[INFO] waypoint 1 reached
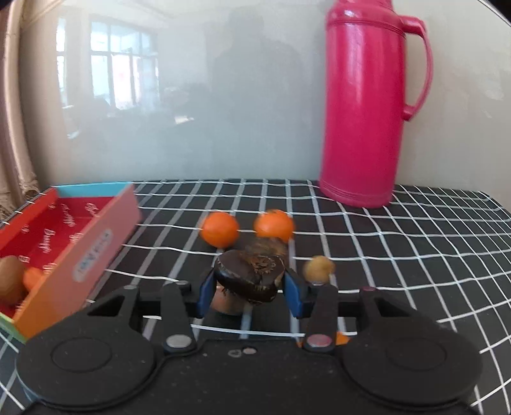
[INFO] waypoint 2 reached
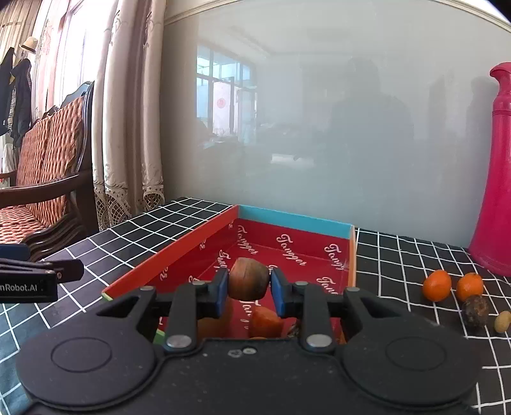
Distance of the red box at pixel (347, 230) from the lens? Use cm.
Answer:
Maybe 28.9 cm.
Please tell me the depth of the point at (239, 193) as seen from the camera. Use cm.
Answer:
Its depth is about 56.5 cm.
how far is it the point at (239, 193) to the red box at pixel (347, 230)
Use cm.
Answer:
I'd say 32.4 cm.
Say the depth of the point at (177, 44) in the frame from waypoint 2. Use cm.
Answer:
51.5 cm or so.
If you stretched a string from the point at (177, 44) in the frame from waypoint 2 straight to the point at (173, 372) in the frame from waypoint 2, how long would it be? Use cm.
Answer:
I get 72.8 cm.
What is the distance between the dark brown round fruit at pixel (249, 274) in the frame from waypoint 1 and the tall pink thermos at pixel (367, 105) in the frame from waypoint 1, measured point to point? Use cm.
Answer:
Approximately 28.5 cm.
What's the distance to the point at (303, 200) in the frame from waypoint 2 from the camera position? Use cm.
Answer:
Depth: 50.0 cm.
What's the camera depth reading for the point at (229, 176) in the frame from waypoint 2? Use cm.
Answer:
I'd estimate 56.5 cm.
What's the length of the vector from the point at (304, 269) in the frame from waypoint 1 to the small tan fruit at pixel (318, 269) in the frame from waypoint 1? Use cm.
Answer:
It's about 3.0 cm.
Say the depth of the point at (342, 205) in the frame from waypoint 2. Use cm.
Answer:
About 46.3 cm from the camera.
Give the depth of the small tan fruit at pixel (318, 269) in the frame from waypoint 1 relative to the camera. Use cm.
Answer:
Its depth is about 19.8 cm.
